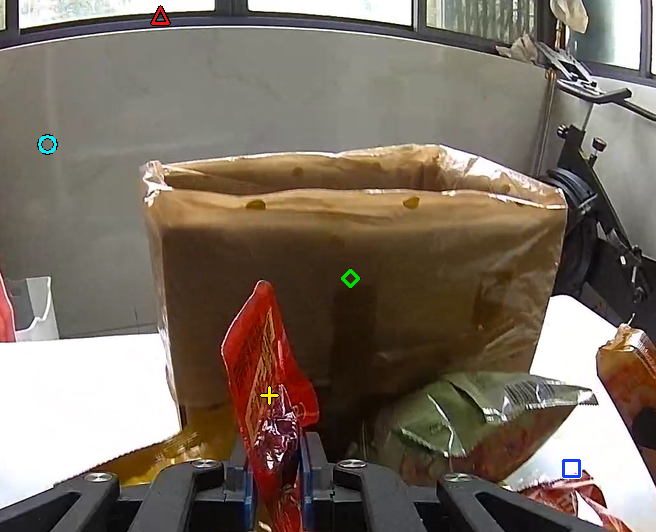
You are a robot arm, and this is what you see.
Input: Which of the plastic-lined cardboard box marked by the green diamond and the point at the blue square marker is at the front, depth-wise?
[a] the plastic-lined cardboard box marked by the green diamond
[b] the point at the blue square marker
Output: [a]
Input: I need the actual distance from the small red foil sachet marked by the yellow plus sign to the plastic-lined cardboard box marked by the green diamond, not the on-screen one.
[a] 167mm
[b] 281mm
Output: [a]
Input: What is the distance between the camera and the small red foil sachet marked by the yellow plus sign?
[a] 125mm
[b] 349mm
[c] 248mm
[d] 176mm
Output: [a]
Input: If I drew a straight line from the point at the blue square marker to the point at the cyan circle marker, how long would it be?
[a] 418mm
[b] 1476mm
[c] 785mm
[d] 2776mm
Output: [b]
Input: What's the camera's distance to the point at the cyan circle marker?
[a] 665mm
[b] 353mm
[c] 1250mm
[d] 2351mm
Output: [c]
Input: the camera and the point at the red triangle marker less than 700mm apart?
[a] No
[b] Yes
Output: [a]
